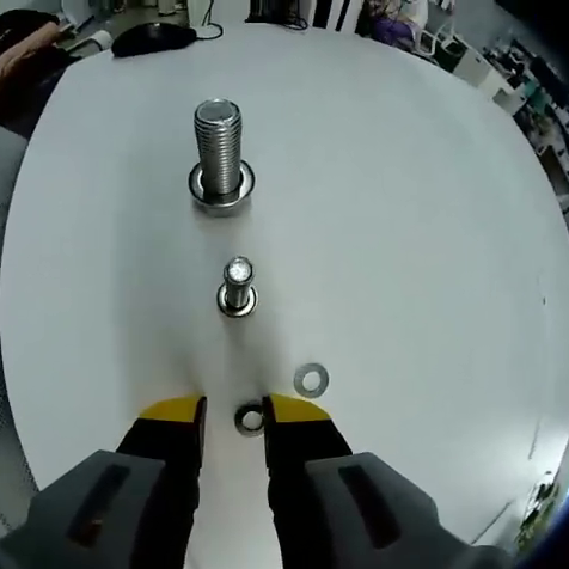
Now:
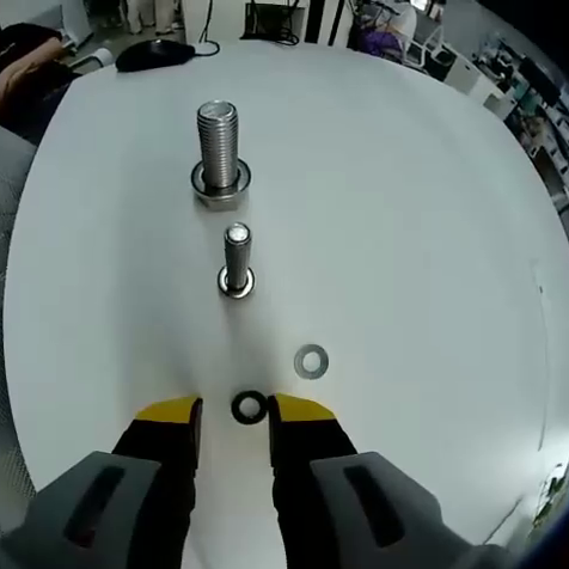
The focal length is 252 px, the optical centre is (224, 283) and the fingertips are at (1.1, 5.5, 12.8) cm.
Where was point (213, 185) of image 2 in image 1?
[213, 192]
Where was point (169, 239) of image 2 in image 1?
[165, 247]
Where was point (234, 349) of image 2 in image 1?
[235, 366]
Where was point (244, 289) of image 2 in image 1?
[245, 308]
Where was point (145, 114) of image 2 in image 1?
[141, 104]
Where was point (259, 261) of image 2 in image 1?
[262, 272]
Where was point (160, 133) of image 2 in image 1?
[158, 126]
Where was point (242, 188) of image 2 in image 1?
[244, 194]
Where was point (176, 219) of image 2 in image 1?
[174, 224]
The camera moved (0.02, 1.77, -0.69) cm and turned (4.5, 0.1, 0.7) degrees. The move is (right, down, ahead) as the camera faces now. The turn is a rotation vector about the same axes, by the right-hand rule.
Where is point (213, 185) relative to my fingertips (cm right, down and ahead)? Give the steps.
In image 1: (213, 192)
Lens distortion: small
With the camera's turn undone = (213, 192) rotated by (-4.5, -0.1, -0.7) degrees = (212, 214)
Parallax in y = 214 - 185 = 29 px
Pixels from centre = 214 - 283 = -69 px
Depth = (focal length · move down - pixels from centre · move ahead) / parallax = (252 · 1.77 - (-69) · (-0.69)) / 29 = (446.04 - 47.61) / 29 = 398.43 / 29 = 13.7 cm
Right of the camera ≈ -0.6 cm
Down from the camera ≈ -5.6 cm
From the fingertips = (right, down, depth) - fingertips = (-0.6, -5.6, 13.7) - (1.1, 5.5, 12.8) = (-1.7, -11.1, 0.9) cm
Between the fingers? no
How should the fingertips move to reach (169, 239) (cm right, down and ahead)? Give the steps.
In image 1: (165, 247)
Lens distortion: small
With the camera's turn undone = (165, 247) rotated by (-4.5, -0.1, -0.7) degrees = (165, 268)
Parallax in y = 268 - 239 = 29 px
Pixels from centre = 268 - 283 = -15 px
Depth = (focal length · move down - pixels from centre · move ahead) / parallax = (252 · 1.77 - (-15) · (-0.69)) / 29 = (446.04 - 10.35) / 29 = 435.69 / 29 = 15.0 cm
Right of the camera = (x - centre x) · depth / focal length = (169 - 224) · 15.0 / 252 = -3.3 cm
Down from the camera = (y - centre y) · depth / focal length = (239 - 283) · 15.0 / 252 = -2.6 cm
From the fingertips = (right, down, depth) - fingertips = (-3.3, -2.6, 15.0) - (1.1, 5.5, 12.8) = (-4.4, -8.1, 2.2) cm
Between the fingers? no
